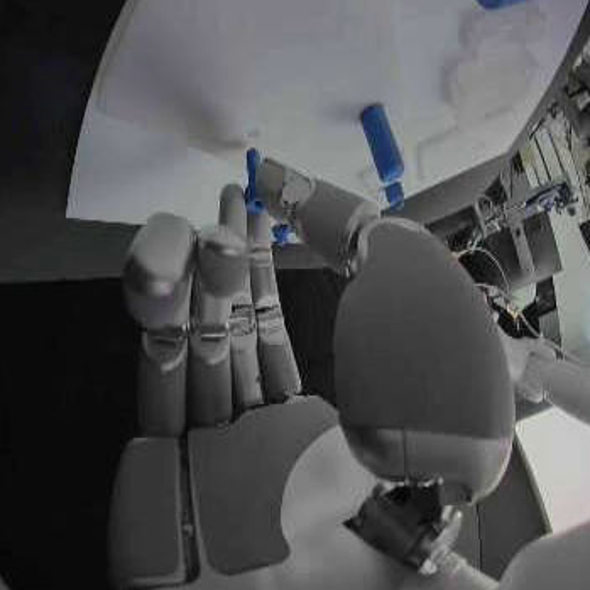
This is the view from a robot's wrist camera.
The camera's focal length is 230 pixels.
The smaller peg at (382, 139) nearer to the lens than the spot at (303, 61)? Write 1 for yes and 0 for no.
0
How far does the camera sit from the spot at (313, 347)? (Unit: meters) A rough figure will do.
~1.46 m
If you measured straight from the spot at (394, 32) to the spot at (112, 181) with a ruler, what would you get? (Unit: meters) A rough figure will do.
~0.19 m
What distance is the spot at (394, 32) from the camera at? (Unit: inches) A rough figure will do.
~3 in
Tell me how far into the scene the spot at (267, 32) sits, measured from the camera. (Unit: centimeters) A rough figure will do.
~7 cm
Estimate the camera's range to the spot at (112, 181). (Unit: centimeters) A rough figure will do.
~12 cm
